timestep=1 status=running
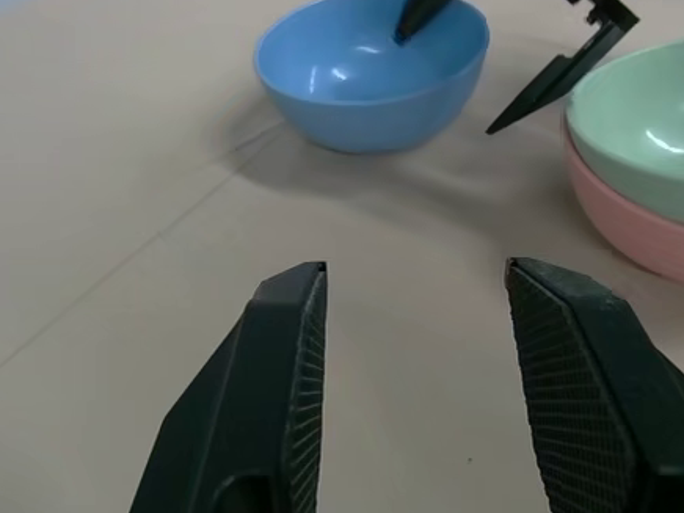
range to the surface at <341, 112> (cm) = 31
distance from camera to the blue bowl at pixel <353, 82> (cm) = 39
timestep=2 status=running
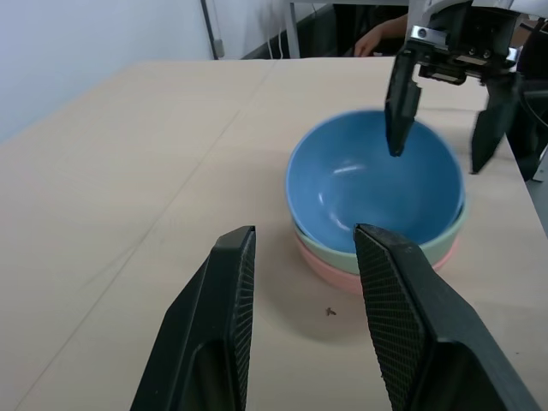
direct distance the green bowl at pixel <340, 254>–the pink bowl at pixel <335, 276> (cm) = 4
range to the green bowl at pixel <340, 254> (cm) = 24
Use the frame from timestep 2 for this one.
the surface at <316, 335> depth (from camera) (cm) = 26
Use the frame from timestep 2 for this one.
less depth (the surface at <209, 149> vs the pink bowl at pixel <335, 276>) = pink bowl at pixel <335, 276>
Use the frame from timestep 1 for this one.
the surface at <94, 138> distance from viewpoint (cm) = 41
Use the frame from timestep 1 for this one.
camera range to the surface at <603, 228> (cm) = 25
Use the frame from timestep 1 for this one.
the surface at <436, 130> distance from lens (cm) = 34
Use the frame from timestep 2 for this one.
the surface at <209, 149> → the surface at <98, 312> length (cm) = 26
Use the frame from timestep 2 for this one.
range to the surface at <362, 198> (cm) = 31
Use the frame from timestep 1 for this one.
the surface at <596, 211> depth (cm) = 25
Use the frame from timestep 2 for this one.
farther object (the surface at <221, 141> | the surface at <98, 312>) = surface at <221, 141>
